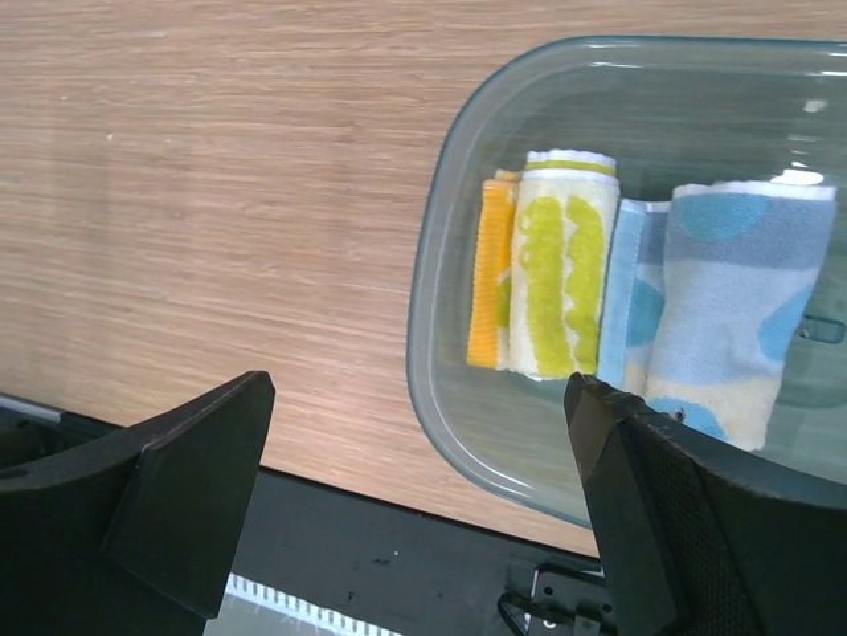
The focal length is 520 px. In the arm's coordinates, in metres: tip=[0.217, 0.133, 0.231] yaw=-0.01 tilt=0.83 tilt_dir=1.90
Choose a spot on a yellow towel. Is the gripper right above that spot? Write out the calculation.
Yellow towel: pixel (492, 281)
Where the gripper would land: (516, 320)
Offset right in the image ~ -0.017 m
Offset up in the image ~ 0.022 m
Image right, in the arm's axes = (cos(yaw), sin(yaw)) = (cos(-0.01), sin(-0.01)) = (1.000, -0.010)
Image up, in the arm's axes = (-sin(yaw), cos(yaw)) = (0.010, 1.000)
Move = offset right * image right + offset up * image up = -0.017 * (1.000, -0.010) + 0.022 * (0.010, 1.000) = (-0.017, 0.022) m
Target = tip + move = (0.217, 0.133) + (-0.017, 0.022) = (0.200, 0.155) m
Length of the move = sqrt((-0.017)**2 + 0.022**2) = 0.028 m
Lined up (within 0.02 m)? 0.028 >= 0.02, so no
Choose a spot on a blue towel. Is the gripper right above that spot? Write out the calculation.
Blue towel: pixel (633, 304)
Where the gripper would land: (516, 320)
Offset right in the image ~ 0.064 m
Offset up in the image ~ 0.010 m
Image right, in the arm's axes = (cos(yaw), sin(yaw)) = (cos(-0.01), sin(-0.01)) = (1.000, -0.010)
Image up, in the arm's axes = (-sin(yaw), cos(yaw)) = (0.010, 1.000)
Move = offset right * image right + offset up * image up = 0.064 * (1.000, -0.010) + 0.010 * (0.010, 1.000) = (0.064, 0.009) m
Target = tip + move = (0.217, 0.133) + (0.064, 0.009) = (0.281, 0.142) m
Length of the move = sqrt(0.064**2 + 0.009**2) = 0.065 m
Lined up (within 0.02 m)? 0.065 >= 0.02, so no
